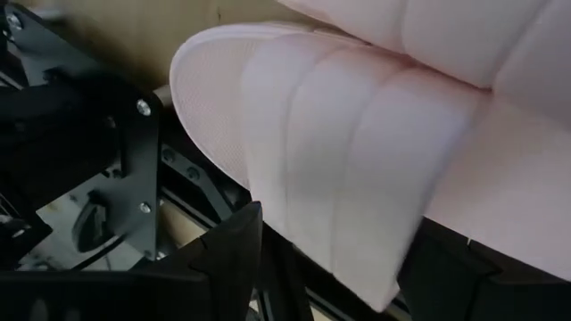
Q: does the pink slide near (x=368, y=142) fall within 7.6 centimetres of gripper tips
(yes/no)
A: Yes.
